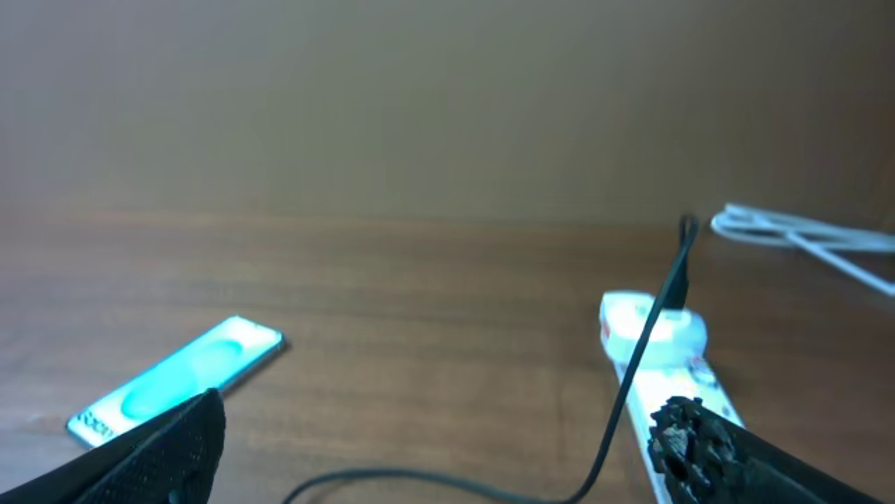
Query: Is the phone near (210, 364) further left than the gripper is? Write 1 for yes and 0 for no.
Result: 1
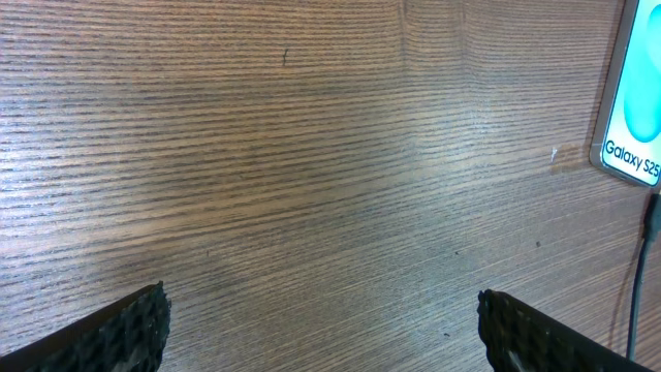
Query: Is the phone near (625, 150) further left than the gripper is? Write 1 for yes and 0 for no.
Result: 0
